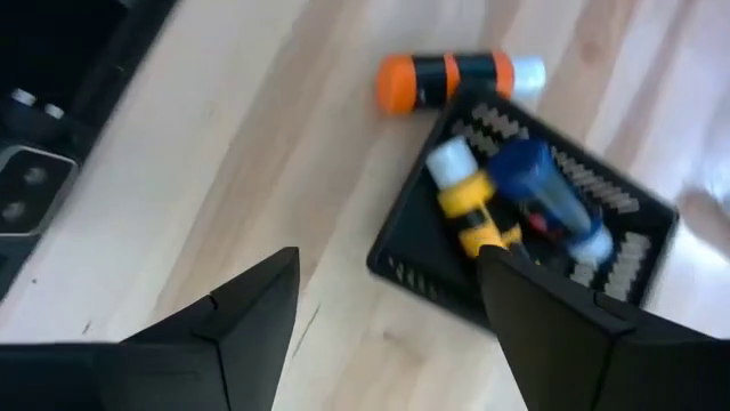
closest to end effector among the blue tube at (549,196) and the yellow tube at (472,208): yellow tube
